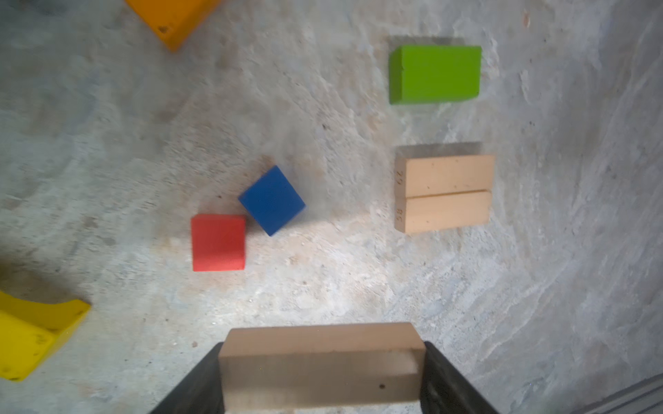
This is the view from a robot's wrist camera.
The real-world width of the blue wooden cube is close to 1 inch.
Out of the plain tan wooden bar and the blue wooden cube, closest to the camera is the plain tan wooden bar.
